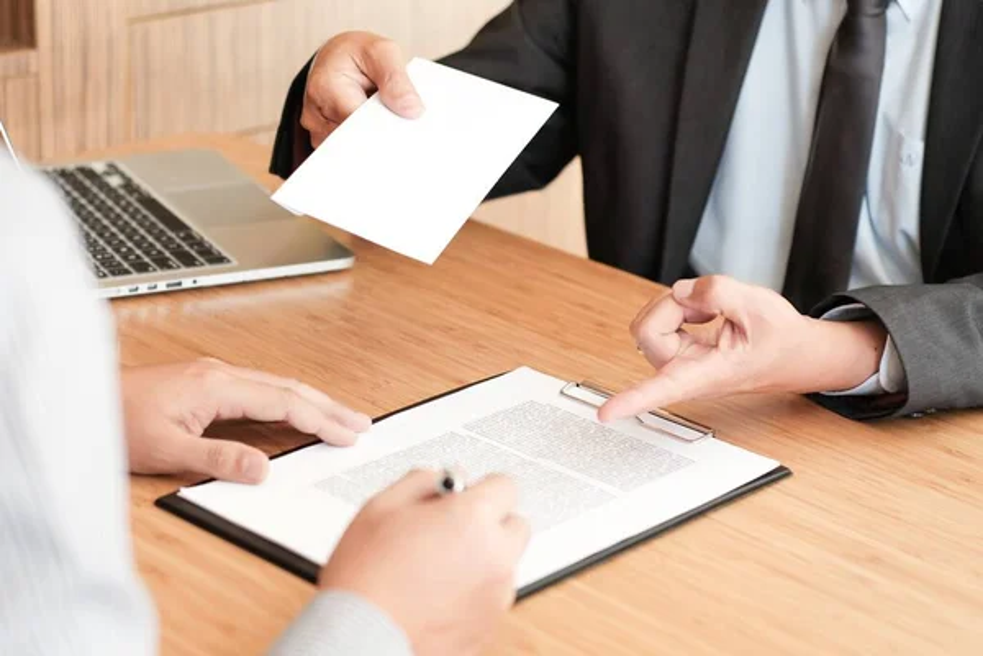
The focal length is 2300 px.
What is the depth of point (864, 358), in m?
1.506
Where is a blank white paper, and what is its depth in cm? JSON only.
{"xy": [418, 161], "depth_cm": 154.4}
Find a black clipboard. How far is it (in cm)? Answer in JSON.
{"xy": [528, 591], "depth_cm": 123.7}
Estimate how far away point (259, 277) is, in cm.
164.7
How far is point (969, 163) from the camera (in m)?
1.696
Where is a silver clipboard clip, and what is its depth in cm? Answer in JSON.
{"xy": [646, 419], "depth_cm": 143.7}
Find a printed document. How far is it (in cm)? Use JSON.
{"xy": [513, 441], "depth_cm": 138.1}
